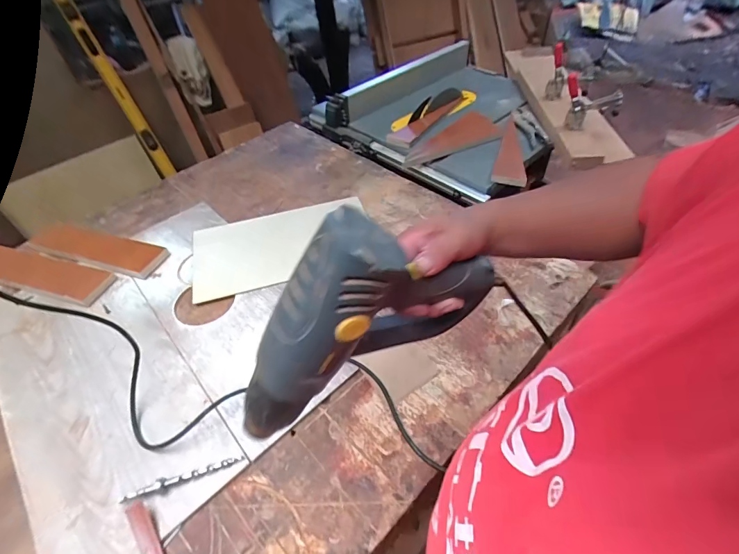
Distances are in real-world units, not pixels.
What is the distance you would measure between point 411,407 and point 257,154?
0.849 m

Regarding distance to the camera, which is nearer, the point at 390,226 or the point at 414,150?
the point at 390,226

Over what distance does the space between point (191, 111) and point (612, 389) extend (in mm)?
2047

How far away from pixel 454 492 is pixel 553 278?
518 mm

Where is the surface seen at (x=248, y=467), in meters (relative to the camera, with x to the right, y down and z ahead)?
(-0.165, 0.259, 0.527)

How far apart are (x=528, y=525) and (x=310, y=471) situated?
1.191ft

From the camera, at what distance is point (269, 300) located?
0.728m

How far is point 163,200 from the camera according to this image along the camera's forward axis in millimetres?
1014

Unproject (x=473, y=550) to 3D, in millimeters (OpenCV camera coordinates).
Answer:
(71, 187, 265)

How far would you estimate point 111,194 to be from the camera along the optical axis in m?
1.654

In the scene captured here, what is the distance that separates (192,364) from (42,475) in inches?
8.97

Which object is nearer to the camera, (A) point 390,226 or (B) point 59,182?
(A) point 390,226

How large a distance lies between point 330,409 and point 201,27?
1.867 m

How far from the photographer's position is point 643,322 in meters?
0.215

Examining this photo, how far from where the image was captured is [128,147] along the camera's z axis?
1.697 metres

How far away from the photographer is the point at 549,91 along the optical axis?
3.482ft

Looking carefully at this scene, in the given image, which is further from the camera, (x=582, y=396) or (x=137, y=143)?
(x=137, y=143)

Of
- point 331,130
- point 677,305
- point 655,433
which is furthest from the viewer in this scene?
point 331,130

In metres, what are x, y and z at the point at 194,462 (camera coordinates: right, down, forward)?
(-0.239, 0.253, 0.527)

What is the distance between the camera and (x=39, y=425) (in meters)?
0.580

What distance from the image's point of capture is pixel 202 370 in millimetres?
630

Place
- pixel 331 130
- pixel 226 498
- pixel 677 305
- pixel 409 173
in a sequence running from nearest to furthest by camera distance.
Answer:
pixel 677 305
pixel 226 498
pixel 409 173
pixel 331 130

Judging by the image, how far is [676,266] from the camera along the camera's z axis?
0.716 feet
